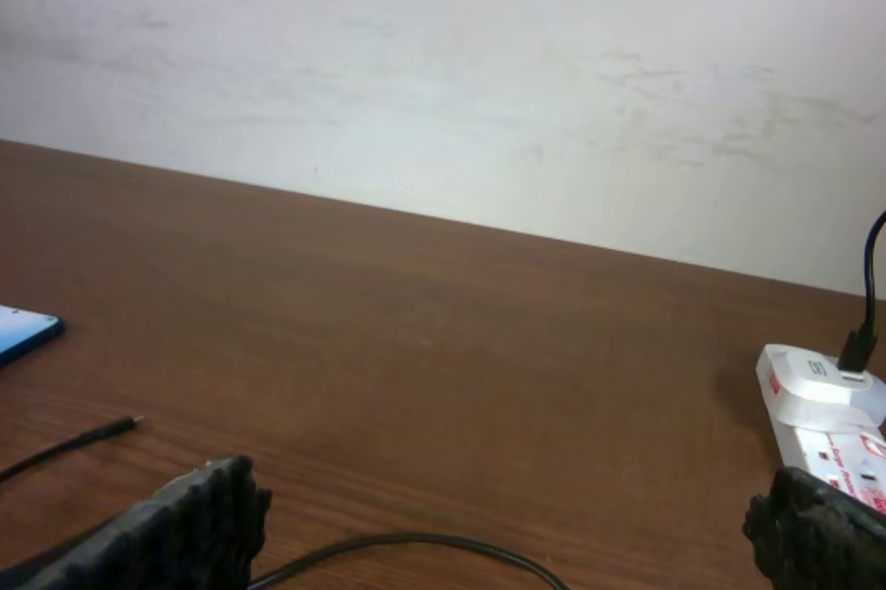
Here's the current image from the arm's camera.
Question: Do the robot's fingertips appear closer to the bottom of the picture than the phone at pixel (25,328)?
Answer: Yes

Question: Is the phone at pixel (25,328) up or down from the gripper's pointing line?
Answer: Down

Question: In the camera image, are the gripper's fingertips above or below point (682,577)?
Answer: Above

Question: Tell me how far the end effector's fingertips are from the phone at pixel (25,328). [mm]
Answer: Approx. 441 mm

